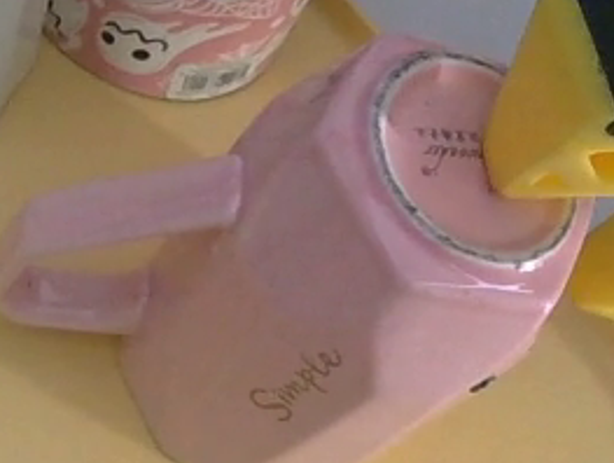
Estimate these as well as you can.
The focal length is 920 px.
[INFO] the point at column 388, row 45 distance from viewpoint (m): 0.174
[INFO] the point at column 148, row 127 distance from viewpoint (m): 0.280
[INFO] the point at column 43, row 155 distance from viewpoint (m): 0.263
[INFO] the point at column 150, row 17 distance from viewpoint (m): 0.253
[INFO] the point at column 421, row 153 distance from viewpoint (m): 0.169
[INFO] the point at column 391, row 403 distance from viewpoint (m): 0.180
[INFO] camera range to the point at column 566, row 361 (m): 0.304
